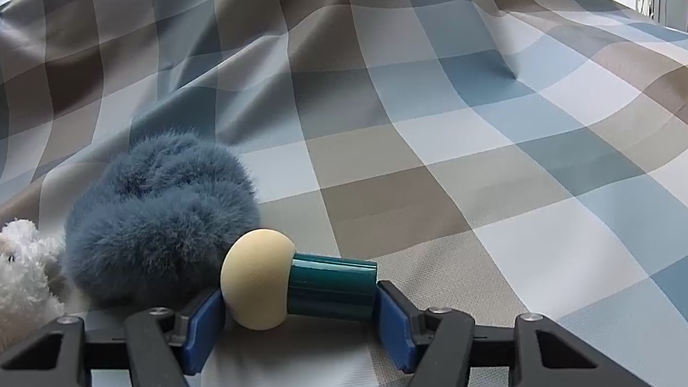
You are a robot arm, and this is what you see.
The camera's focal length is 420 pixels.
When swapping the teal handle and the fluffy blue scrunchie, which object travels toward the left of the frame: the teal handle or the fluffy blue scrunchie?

the teal handle

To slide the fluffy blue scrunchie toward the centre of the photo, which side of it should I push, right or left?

left

